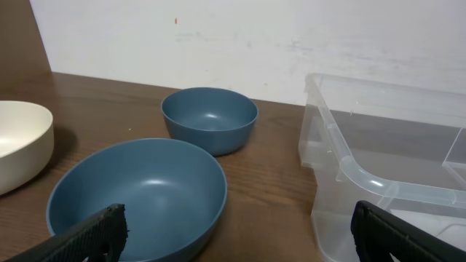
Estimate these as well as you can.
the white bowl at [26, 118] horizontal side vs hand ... Left
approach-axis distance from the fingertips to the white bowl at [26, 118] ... 250 mm
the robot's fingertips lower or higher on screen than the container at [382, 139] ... Lower
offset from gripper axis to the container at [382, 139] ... 274 mm right and 132 mm down
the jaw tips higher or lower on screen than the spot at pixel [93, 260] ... Higher
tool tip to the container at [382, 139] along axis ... 314 mm
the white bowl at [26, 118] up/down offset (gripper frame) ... 65 mm down
